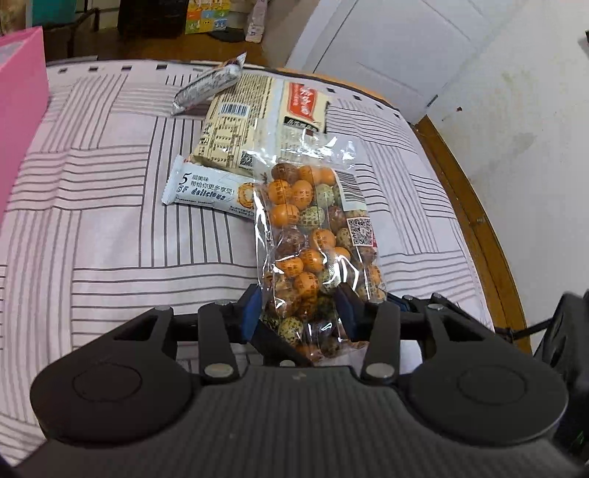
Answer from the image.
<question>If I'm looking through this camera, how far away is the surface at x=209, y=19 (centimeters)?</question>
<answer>Maybe 117.3 cm.</answer>
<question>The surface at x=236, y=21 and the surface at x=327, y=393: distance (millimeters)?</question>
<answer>Around 1842 mm.</answer>
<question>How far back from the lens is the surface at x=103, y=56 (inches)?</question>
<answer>33.7 in, roughly.</answer>
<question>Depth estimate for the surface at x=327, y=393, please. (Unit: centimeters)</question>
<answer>Around 5.3 cm.</answer>
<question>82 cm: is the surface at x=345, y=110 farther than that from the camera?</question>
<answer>No</answer>
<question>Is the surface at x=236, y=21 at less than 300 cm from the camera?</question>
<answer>Yes</answer>
